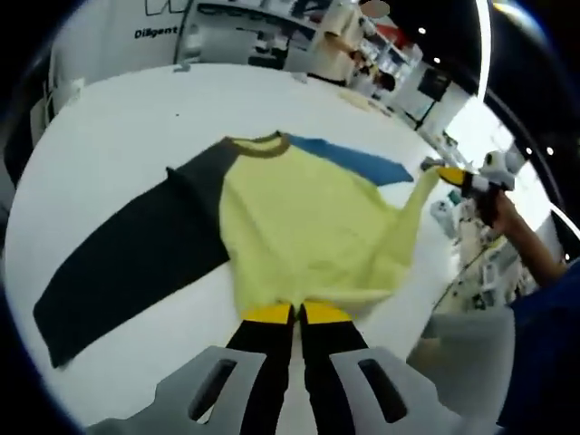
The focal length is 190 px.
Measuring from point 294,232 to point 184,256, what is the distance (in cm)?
13.6

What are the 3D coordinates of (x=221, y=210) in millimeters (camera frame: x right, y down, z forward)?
(-86, -8, 219)

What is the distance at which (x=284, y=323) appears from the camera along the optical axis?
0.269 ft

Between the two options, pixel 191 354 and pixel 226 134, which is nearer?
pixel 191 354

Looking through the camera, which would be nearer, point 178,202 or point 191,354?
point 191,354

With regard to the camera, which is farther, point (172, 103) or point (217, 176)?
point (172, 103)

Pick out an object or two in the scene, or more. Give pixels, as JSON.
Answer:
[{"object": "table", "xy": [109, 136]}]

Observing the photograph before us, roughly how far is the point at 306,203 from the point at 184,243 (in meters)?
0.18

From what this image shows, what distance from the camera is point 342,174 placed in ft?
1.24

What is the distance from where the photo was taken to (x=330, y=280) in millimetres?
224

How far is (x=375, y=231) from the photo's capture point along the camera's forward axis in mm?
313

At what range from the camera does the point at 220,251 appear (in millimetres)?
198

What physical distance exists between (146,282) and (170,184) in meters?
0.13

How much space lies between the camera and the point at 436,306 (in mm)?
270

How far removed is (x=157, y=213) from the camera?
0.19 m

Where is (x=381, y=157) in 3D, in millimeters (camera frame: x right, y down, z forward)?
(282, -194, 554)

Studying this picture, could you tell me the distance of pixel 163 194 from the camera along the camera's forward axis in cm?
20.6

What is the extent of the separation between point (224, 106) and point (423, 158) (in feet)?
3.37
